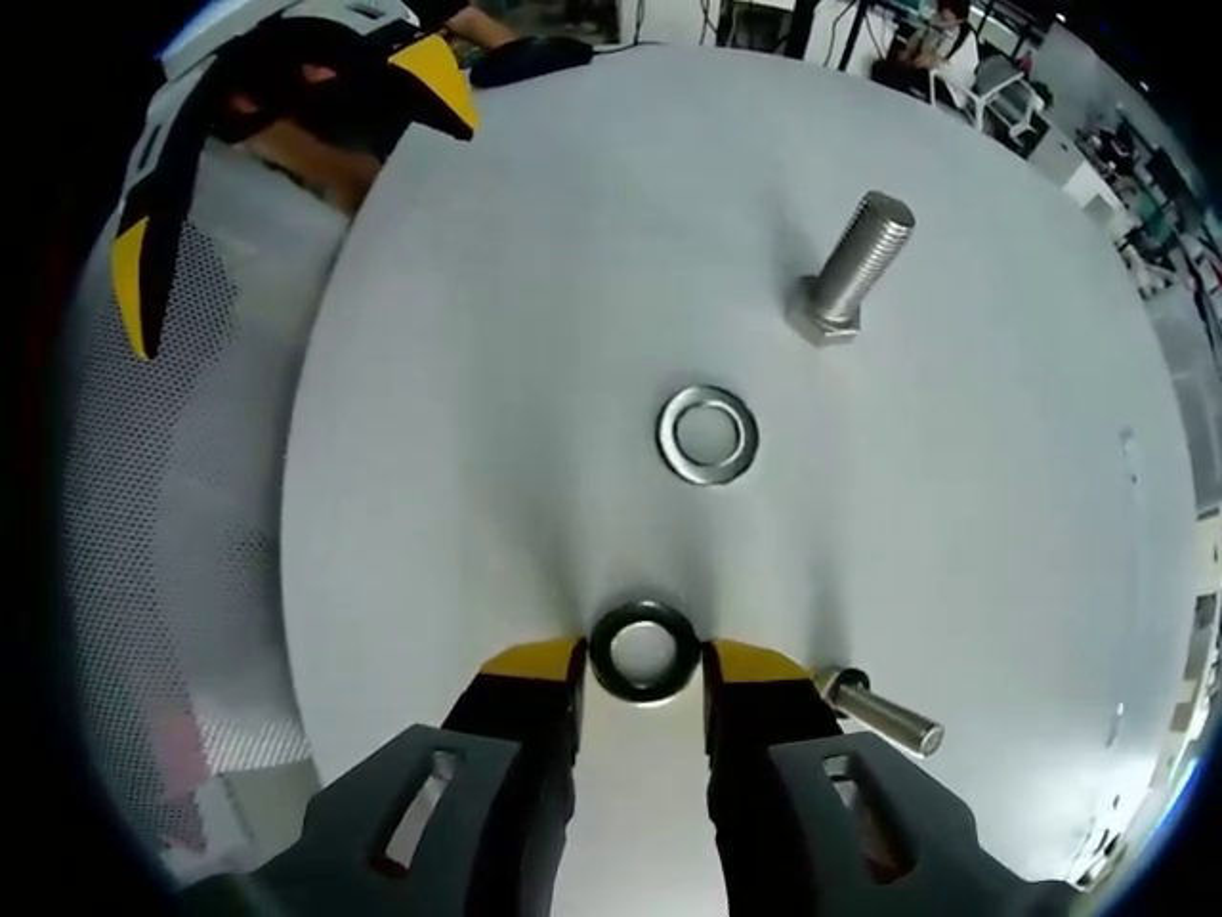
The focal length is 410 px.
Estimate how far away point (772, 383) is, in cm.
14.2
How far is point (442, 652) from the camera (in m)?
0.121
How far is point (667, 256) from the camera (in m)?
0.157
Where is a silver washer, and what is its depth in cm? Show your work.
Location: (701, 396)
Endpoints: (657, 435), (757, 435)
Size in pixels = 757 - 657 = 100 px
Actual size ≈ 3.5 cm
Depth = focal length × actual size / size in pixels = 410 × 3.5 / 100 = 14.3 cm
